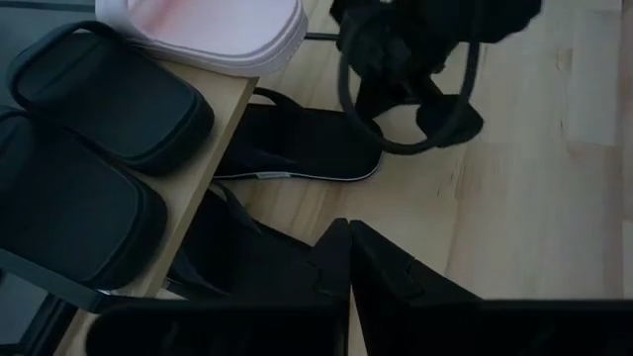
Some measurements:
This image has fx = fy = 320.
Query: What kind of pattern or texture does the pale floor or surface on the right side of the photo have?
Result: It has a light wood grain with visible seams between boards.
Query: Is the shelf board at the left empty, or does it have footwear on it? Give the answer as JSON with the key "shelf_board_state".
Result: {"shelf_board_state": "has footwear on it"}
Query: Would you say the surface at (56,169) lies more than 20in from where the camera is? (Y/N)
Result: N.
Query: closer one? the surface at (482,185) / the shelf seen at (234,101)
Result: shelf seen at (234,101)
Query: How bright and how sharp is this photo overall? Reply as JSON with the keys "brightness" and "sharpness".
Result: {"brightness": "dim", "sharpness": "slightly blurry"}
